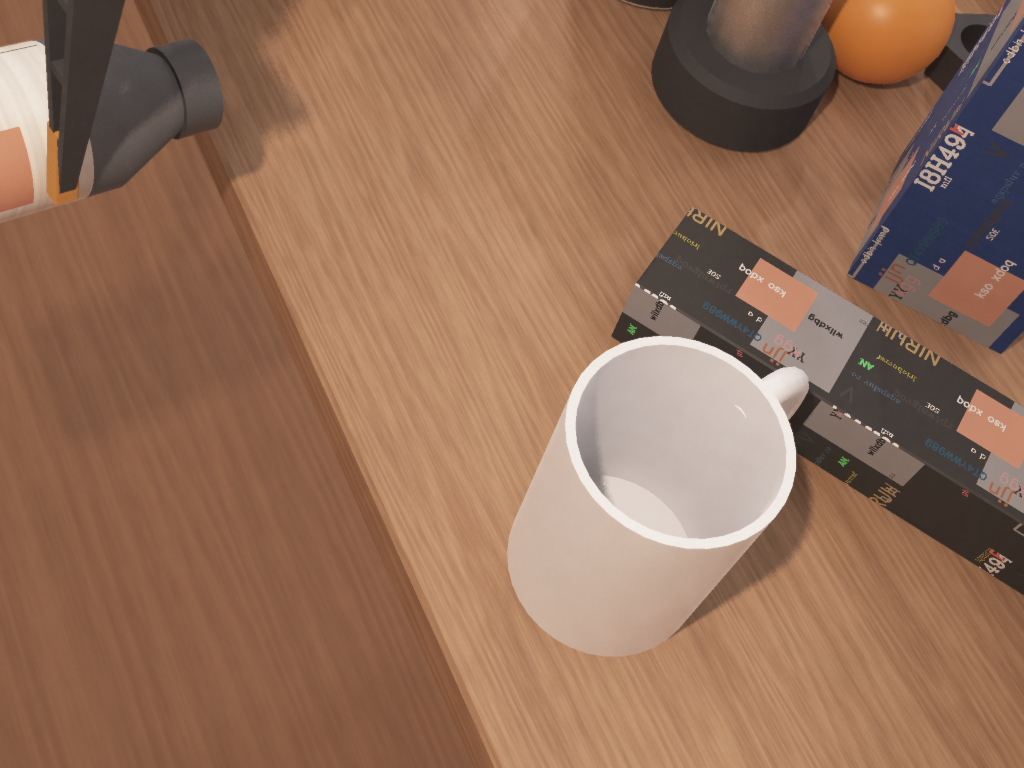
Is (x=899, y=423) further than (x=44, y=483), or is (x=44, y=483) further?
(x=44, y=483)

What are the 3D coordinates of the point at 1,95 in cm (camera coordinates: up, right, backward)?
(8.2, -14.6, -36.8)

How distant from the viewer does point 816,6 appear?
518 millimetres

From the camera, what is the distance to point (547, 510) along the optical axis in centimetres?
39.7

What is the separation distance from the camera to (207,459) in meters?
1.25

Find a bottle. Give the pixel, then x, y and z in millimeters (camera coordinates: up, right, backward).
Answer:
(123, 123), at (78, -117, -388)

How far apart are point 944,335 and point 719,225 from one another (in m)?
0.12

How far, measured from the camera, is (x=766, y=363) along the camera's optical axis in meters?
0.47

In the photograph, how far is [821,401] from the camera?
18.38 inches

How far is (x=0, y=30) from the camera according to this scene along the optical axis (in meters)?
1.47

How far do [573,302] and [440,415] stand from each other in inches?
3.01

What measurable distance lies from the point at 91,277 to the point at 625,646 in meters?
1.03

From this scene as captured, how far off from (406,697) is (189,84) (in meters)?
0.85

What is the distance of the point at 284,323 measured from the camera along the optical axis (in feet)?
1.65

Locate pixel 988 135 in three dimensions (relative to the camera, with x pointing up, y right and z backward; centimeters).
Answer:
(8.9, 17.0, -46.1)

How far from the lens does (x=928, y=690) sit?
458 mm

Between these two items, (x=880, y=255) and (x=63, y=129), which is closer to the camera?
(x=63, y=129)

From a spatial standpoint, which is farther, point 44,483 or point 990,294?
point 44,483
